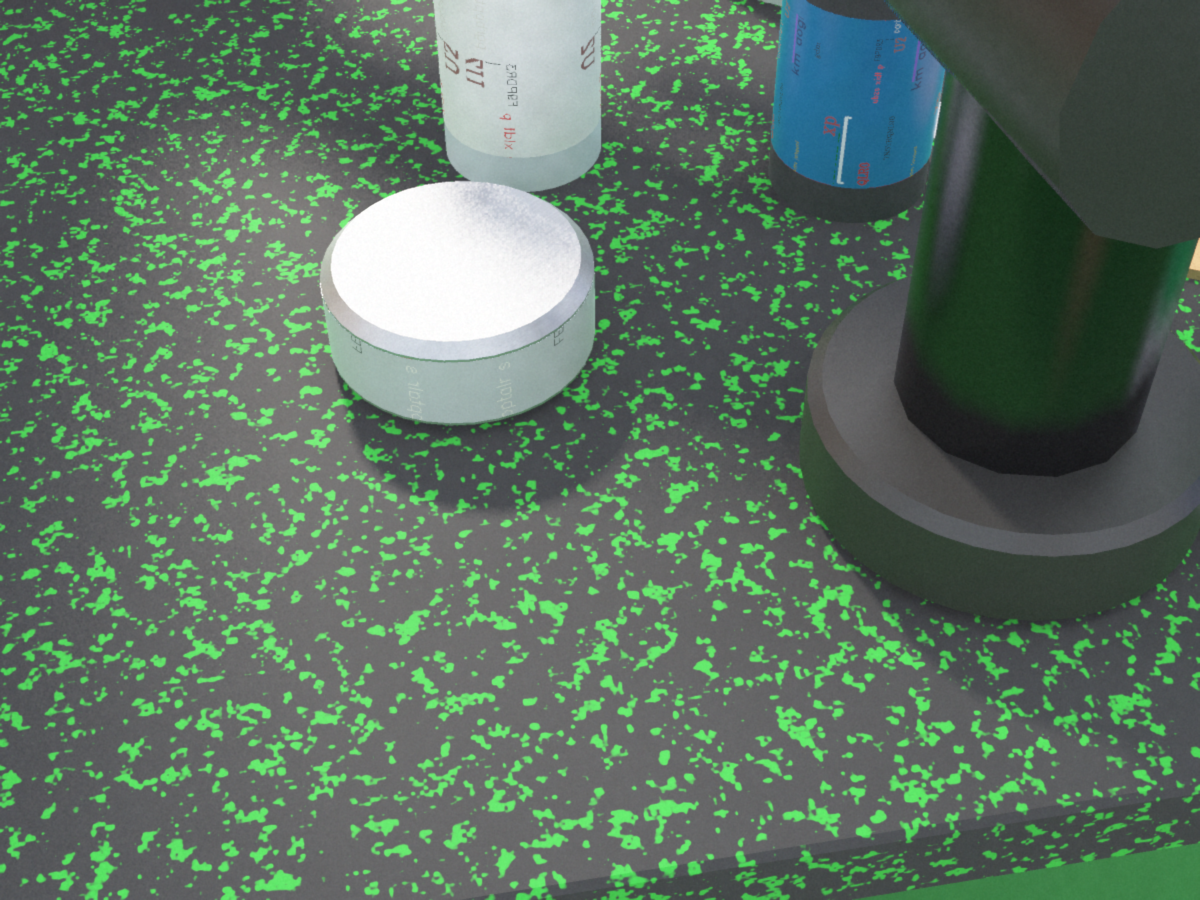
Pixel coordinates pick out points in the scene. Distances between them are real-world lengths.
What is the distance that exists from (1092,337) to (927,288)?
0.04 meters

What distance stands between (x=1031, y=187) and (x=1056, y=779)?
0.15 meters

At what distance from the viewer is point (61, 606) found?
46.5 cm

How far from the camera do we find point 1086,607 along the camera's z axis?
454mm

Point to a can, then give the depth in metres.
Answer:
(459,302), 0.501 metres

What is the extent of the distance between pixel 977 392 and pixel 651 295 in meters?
0.15

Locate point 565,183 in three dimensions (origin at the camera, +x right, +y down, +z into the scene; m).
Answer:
(-0.012, -0.095, 0.599)

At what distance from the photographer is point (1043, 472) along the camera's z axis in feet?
1.48

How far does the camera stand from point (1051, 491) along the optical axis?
44.7 cm

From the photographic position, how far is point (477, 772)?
42.7cm

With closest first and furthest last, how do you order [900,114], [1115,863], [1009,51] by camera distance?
[1009,51] < [900,114] < [1115,863]

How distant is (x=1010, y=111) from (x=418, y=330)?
19.9cm

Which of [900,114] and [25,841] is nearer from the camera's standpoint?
[25,841]

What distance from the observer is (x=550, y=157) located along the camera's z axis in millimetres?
588

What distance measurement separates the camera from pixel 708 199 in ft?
1.94

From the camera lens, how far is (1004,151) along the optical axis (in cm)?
38.6

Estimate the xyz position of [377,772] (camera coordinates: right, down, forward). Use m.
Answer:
(-0.057, 0.082, 0.427)

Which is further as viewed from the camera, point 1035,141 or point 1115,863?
point 1115,863
